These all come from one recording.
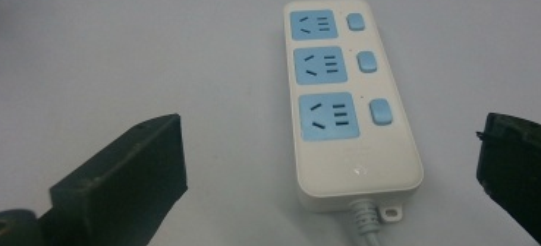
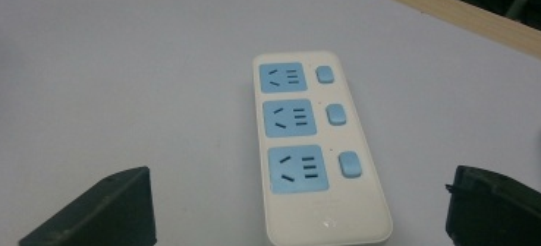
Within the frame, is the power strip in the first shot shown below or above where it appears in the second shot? Above.
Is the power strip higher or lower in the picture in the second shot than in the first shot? Lower.
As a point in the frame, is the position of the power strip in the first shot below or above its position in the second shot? Above.
